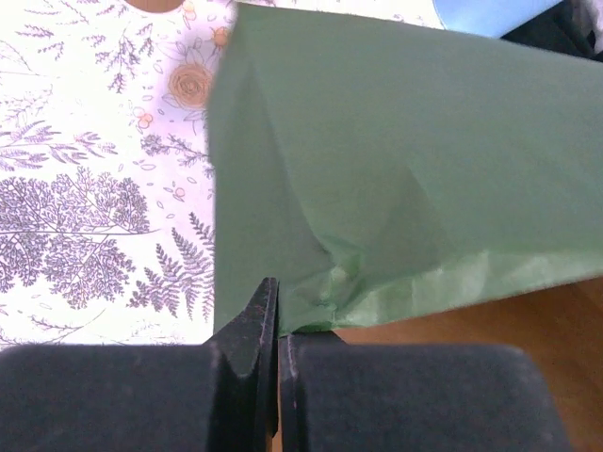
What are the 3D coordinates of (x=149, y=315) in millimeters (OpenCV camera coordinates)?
(-121, 71, 314)

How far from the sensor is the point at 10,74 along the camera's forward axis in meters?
0.289

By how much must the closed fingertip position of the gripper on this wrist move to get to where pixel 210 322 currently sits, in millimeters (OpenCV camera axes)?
(-68, 60, 185)

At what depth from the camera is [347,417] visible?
3.1 cm

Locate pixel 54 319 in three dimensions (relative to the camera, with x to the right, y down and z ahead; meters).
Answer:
(-0.181, 0.069, 0.287)

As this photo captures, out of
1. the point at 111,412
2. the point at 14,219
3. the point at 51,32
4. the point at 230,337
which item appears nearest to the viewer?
the point at 111,412

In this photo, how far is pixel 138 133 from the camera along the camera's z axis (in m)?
0.323

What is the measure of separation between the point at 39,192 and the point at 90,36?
131mm

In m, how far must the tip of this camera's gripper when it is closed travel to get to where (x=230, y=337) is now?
0.062

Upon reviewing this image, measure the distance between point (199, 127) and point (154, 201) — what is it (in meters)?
0.075

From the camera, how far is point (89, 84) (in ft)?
1.019

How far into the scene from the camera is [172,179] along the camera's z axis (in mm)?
331

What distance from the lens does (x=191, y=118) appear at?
0.342 meters

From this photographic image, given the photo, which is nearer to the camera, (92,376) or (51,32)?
(92,376)

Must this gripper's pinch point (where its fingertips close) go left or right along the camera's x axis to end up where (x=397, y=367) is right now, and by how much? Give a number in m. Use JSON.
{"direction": "right", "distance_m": 0.016}

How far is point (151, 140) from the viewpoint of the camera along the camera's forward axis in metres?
0.326

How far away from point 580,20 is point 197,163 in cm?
49.0

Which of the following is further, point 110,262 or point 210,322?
point 210,322

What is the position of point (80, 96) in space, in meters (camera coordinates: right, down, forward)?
(-0.172, -0.101, 0.307)

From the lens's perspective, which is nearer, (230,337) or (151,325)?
(230,337)

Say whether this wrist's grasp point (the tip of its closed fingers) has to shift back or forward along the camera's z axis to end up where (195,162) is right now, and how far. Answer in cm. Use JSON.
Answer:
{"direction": "forward", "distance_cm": 19.1}

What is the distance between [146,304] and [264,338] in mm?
256

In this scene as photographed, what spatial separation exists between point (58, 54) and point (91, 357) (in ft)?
1.149

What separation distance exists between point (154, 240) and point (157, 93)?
122mm

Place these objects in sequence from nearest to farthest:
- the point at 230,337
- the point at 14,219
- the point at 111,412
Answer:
the point at 111,412 → the point at 230,337 → the point at 14,219

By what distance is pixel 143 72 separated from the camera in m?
0.329

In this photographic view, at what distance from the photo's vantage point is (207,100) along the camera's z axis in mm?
333
